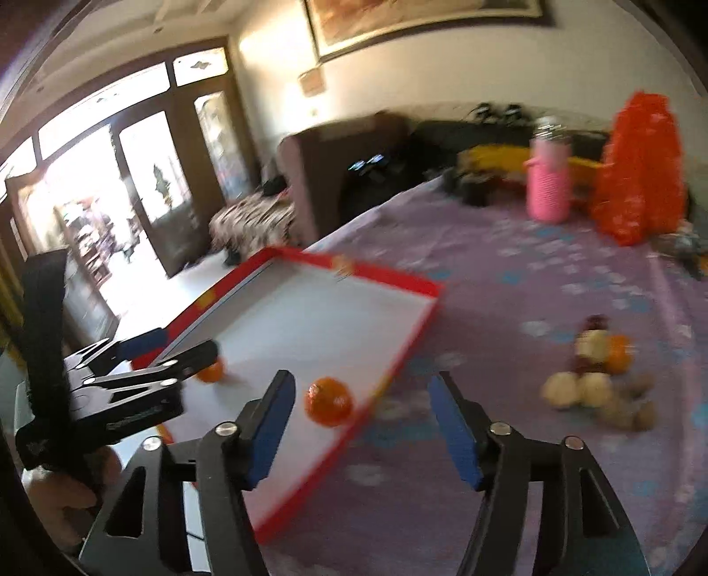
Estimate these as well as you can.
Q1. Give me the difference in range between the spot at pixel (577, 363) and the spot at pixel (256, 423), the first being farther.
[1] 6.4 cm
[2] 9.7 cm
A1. [2] 9.7 cm

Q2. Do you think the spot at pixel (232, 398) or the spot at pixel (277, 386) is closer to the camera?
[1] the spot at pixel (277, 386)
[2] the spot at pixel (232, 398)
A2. [1] the spot at pixel (277, 386)

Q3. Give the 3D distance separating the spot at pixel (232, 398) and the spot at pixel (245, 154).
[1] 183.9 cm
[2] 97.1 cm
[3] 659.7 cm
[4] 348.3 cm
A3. [4] 348.3 cm

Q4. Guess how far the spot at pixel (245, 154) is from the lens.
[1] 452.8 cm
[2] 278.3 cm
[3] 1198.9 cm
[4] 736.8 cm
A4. [2] 278.3 cm

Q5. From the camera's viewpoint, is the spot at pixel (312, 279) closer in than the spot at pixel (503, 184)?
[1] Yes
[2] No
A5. [1] Yes

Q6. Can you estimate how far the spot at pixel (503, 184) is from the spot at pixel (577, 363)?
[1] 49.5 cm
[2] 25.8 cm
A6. [1] 49.5 cm

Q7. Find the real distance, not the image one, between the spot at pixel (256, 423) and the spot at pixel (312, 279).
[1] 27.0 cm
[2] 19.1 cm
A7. [1] 27.0 cm

